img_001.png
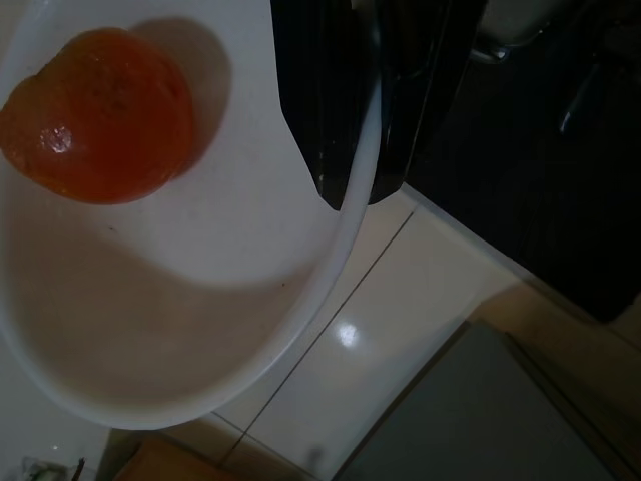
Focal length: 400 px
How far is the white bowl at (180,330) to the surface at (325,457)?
781 mm
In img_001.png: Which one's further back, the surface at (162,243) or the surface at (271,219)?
the surface at (162,243)
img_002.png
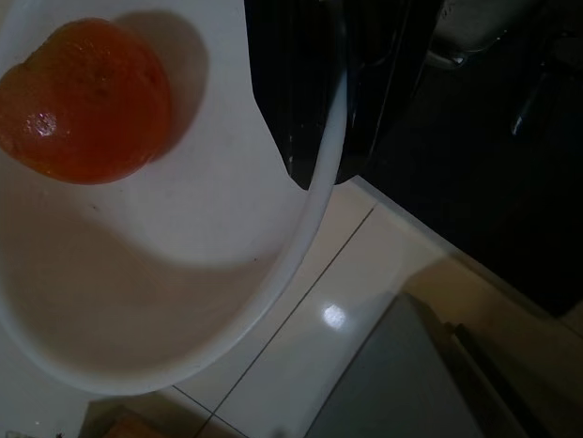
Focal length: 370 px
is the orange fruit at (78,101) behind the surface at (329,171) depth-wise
yep
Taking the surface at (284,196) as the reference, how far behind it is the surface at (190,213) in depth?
29 mm
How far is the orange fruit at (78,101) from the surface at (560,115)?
648 mm
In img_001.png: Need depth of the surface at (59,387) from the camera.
109 mm
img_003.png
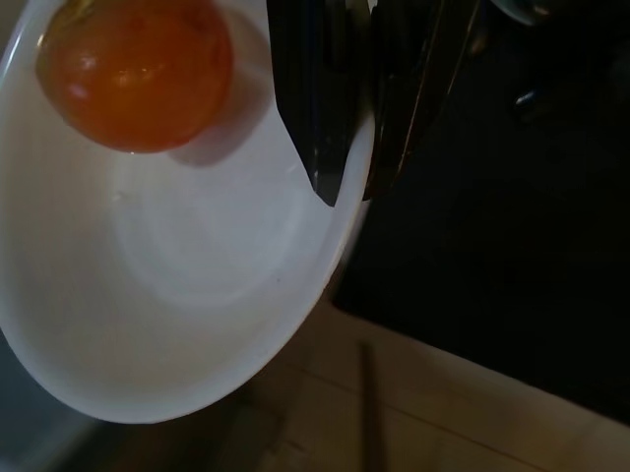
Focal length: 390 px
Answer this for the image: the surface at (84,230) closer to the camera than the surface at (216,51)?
nope
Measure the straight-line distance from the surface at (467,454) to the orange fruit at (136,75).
951 mm
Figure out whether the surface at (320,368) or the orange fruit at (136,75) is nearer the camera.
the orange fruit at (136,75)
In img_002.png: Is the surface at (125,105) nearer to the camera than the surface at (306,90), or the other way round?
the surface at (306,90)
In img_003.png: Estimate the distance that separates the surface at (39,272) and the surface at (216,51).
105 mm
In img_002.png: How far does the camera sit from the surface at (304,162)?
78 mm
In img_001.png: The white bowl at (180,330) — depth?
123 mm
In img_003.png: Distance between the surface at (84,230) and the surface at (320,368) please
703 mm
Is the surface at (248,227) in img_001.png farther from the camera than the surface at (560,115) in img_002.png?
nope
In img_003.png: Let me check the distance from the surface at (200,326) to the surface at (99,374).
33 mm
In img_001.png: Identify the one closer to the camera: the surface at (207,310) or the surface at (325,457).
the surface at (207,310)
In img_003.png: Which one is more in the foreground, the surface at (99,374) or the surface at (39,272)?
the surface at (99,374)
